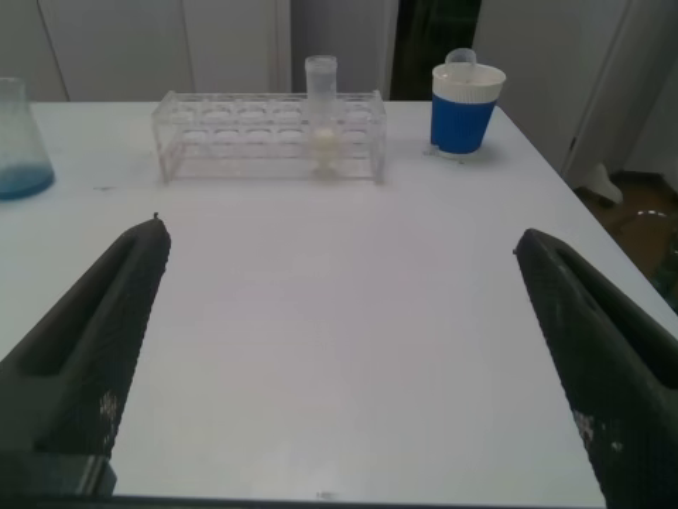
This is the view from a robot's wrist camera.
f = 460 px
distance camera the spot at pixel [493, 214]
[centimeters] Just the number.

45.6

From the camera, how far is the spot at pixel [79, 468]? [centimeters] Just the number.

6.1

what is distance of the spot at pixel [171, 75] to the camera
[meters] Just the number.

1.340

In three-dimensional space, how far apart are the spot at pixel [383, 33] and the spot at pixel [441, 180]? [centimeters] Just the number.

79.6

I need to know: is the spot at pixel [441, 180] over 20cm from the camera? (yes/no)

Yes.

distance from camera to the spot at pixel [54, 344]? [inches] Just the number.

3.2

